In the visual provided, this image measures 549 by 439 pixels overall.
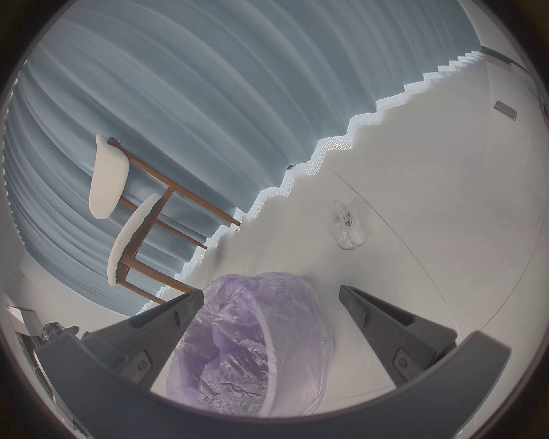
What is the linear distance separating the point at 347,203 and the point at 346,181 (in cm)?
8.8

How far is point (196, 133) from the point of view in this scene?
1.682 ft

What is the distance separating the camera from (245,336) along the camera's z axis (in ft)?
0.428

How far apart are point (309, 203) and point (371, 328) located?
0.479 m

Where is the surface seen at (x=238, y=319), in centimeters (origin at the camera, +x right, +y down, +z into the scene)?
(-4.1, 11.4, 14.8)

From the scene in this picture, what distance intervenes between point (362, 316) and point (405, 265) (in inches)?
11.27

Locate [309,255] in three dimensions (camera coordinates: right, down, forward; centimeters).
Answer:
(10.3, 10.3, 41.3)

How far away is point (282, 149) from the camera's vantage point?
59.9cm

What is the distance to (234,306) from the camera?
0.163 meters

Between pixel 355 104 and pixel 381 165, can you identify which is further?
pixel 355 104

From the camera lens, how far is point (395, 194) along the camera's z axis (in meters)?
0.316

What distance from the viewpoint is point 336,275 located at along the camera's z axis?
1.093 feet

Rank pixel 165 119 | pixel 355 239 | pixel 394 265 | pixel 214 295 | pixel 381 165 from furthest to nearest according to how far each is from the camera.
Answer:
pixel 165 119 > pixel 381 165 > pixel 355 239 > pixel 394 265 > pixel 214 295

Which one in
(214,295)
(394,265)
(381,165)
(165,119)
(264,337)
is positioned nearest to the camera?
(264,337)

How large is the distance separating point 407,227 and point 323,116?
50.5cm

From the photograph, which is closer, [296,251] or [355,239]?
[355,239]

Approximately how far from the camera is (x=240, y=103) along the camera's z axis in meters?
0.456

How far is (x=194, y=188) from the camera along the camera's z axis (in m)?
0.652

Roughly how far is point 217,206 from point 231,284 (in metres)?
0.617

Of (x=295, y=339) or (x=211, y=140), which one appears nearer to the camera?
(x=295, y=339)

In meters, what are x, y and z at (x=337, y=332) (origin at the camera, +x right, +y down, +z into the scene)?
(0.140, 0.245, 0.260)

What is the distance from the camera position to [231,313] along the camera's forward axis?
15.6 centimetres

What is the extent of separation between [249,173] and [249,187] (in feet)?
0.290
